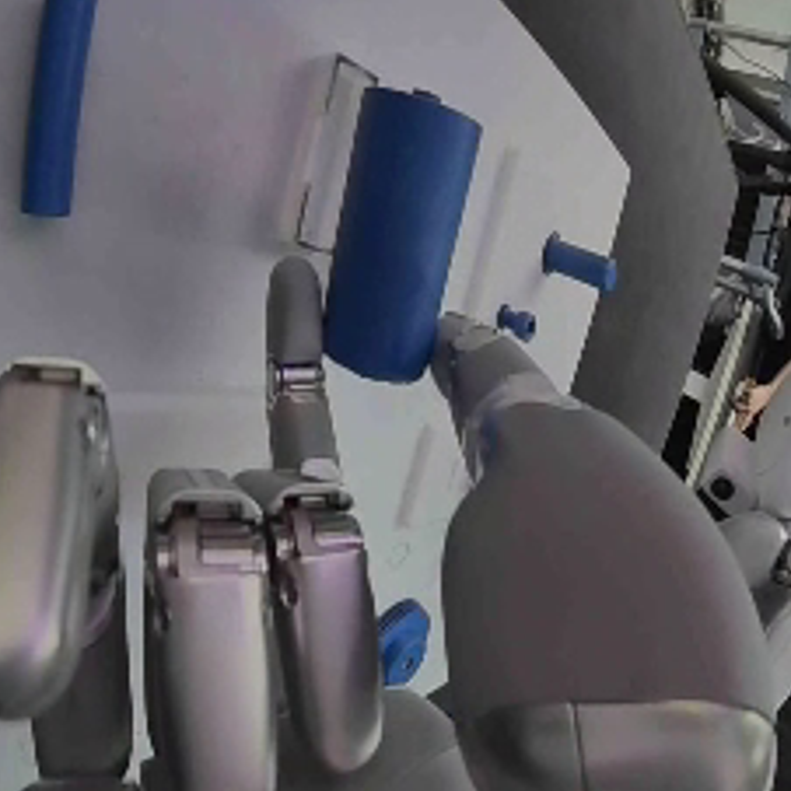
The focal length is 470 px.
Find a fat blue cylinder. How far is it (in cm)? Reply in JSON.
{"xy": [411, 159], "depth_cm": 10.5}
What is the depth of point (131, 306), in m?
0.136
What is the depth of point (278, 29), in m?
0.134
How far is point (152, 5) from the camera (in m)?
0.107
